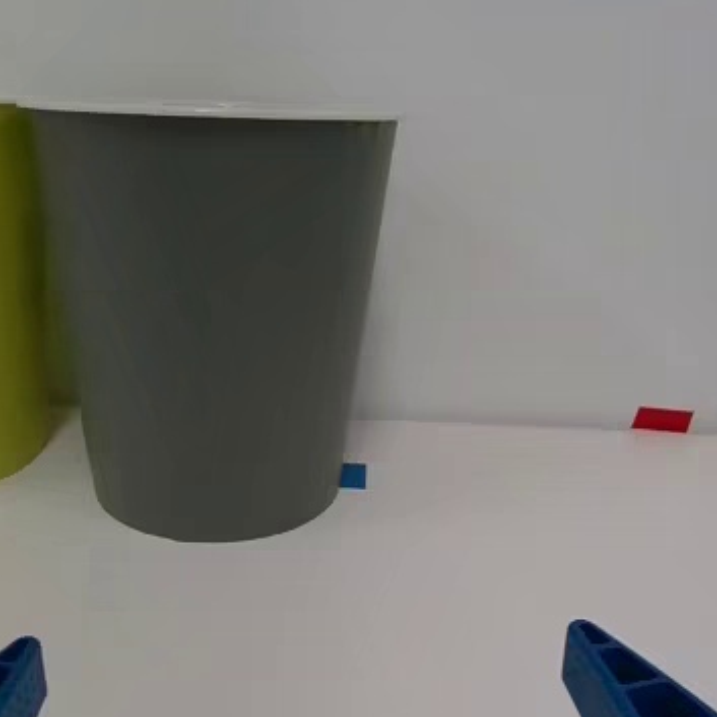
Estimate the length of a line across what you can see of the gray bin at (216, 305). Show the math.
Actual span ≈ 16.0 cm
Opposite edges: (72, 323), (362, 323)
Apparent span = 362 - 72 = 290 px
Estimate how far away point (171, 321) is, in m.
0.395
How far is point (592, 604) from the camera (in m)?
0.412
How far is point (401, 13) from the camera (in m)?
0.523
